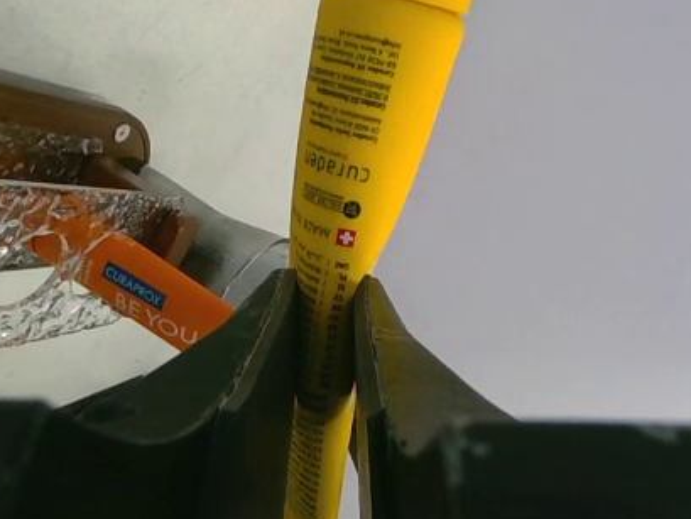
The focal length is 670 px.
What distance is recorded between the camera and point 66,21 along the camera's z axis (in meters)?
0.326

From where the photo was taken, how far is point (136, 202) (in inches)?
11.93

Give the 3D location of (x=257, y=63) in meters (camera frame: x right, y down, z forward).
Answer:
(-0.069, -0.154, 0.512)

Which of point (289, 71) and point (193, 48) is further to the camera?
point (289, 71)

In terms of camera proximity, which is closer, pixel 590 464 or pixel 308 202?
pixel 590 464

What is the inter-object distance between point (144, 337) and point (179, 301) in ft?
1.185

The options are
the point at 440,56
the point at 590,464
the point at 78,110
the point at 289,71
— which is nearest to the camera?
the point at 590,464

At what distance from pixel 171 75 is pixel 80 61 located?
0.272 feet

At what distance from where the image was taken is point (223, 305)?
11.17 inches

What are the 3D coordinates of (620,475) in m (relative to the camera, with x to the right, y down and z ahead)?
(0.013, 0.010, 0.032)

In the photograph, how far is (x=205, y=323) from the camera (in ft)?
0.929

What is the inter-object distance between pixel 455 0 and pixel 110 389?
1.893 feet

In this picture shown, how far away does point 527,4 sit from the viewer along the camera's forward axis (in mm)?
768

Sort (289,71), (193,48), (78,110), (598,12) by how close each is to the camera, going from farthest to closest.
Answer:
(598,12)
(289,71)
(193,48)
(78,110)

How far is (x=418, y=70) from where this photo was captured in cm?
11.9

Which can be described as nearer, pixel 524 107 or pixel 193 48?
pixel 193 48

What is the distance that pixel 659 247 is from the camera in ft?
2.469

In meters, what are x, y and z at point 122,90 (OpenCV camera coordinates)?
(-0.134, -0.102, 0.393)

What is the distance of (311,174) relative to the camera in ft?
0.423

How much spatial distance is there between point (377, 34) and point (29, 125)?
239mm

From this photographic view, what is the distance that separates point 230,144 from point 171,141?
0.279 feet

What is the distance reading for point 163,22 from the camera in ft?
1.273

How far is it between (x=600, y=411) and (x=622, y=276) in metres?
0.161
